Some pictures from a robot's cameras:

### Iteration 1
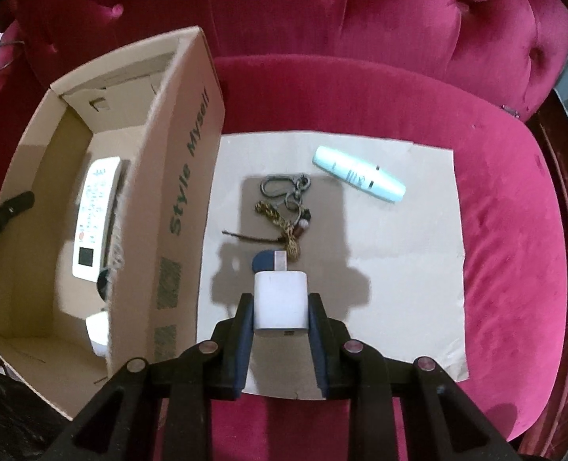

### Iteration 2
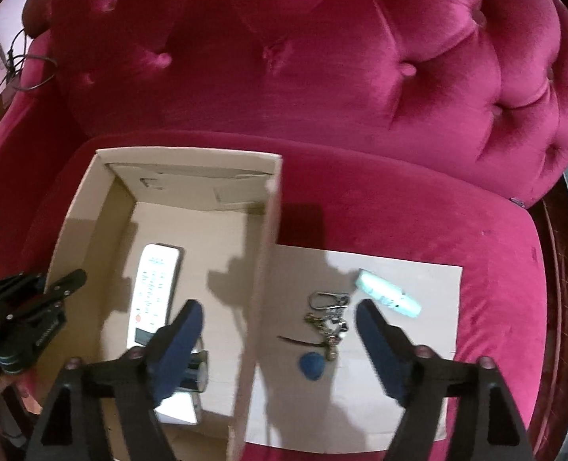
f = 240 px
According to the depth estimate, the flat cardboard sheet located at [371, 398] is 0.219 m from the camera.
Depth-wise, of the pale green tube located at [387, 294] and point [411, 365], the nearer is point [411, 365].
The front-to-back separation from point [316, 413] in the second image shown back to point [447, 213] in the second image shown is 0.101 m.
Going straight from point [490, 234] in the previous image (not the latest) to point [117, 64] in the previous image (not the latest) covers 0.435 m.
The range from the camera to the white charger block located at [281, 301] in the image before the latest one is 0.108 m.
